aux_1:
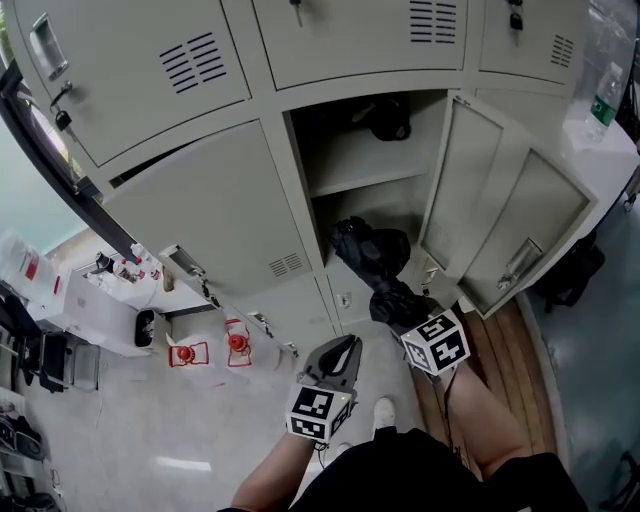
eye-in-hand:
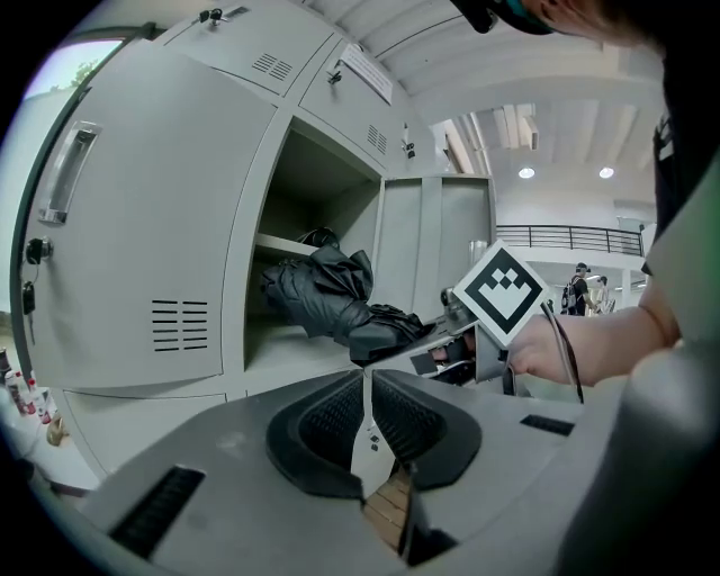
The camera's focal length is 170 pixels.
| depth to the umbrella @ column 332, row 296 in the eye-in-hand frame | 211 millimetres |
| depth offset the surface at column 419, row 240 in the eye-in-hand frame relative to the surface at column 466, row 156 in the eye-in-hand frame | -3241 millimetres |
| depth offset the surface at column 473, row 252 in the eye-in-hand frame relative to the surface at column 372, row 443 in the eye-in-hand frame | -97 millimetres |
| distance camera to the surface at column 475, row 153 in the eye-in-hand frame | 3537 millimetres |
